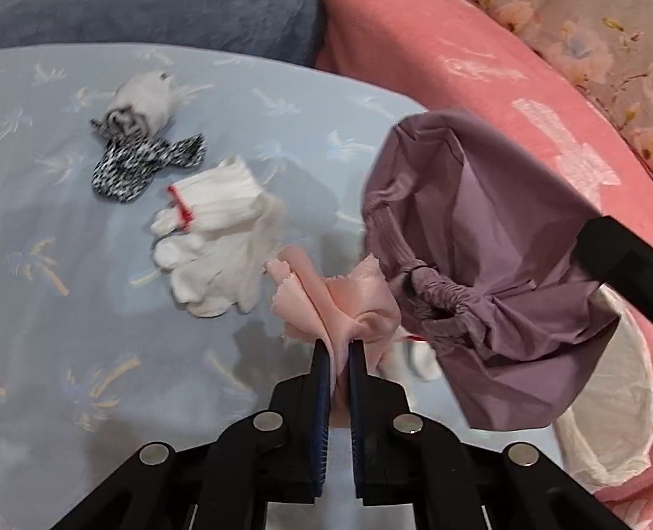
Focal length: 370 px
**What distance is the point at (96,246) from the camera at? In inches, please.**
8.1 in

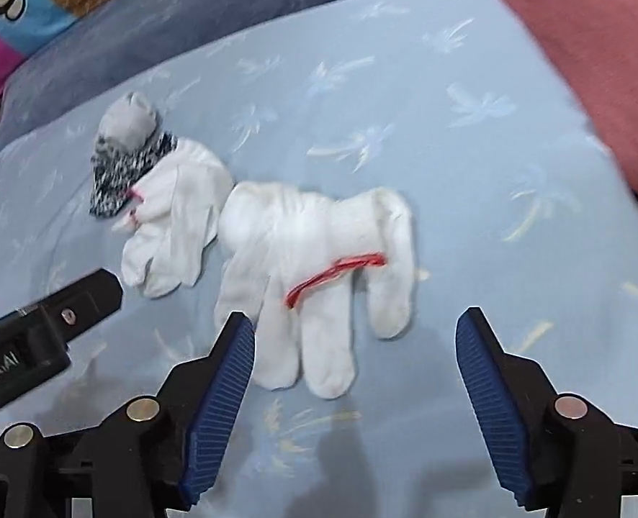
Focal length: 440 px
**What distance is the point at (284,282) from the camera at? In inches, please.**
8.7 in

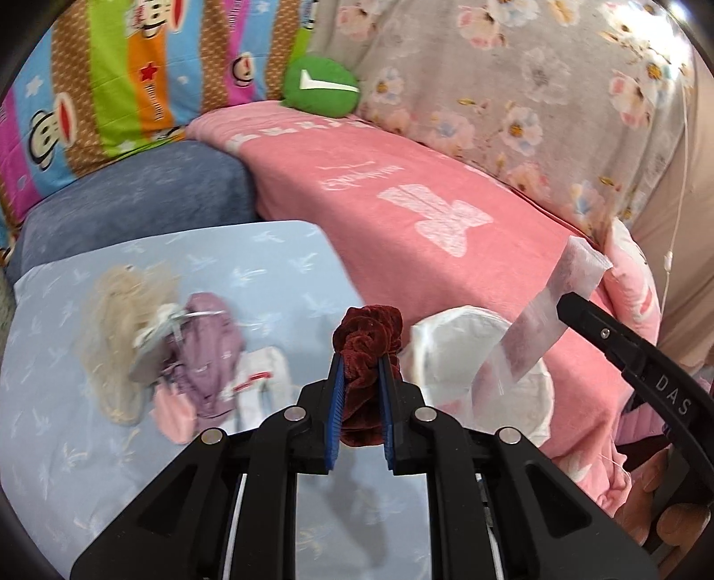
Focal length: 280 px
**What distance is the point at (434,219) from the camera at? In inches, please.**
21.1 in

